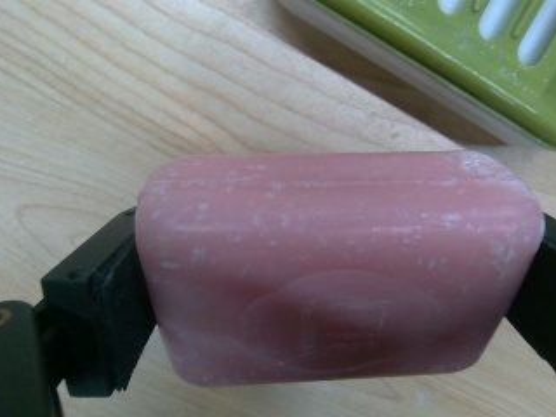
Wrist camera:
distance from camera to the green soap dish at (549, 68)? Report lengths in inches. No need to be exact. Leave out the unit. 5
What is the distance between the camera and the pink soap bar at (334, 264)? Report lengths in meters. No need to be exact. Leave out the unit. 0.06
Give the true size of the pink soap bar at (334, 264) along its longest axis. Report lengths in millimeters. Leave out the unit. 68
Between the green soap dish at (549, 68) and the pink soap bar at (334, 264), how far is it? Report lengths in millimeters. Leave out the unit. 115
